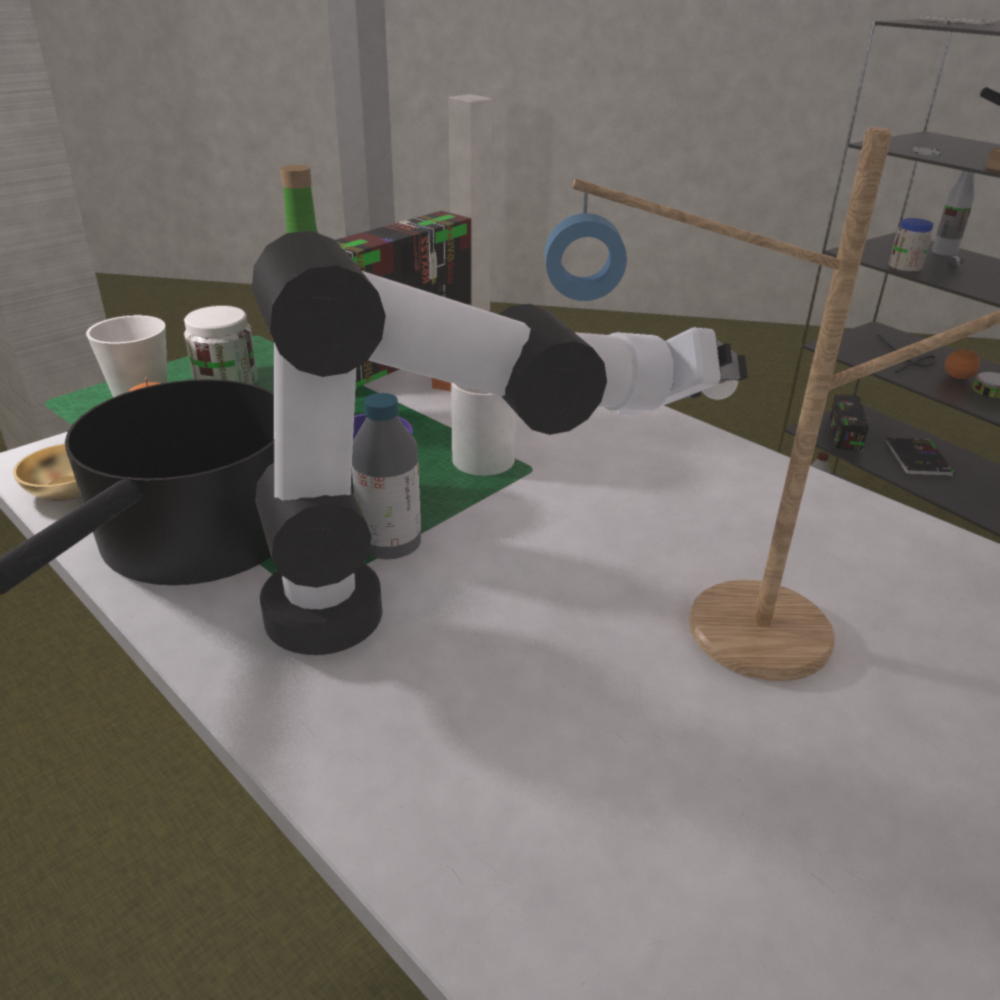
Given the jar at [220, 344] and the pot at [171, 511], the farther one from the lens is the jar.
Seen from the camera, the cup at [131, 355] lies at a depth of 103.0 cm.
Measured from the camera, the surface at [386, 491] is 78.7 cm away.
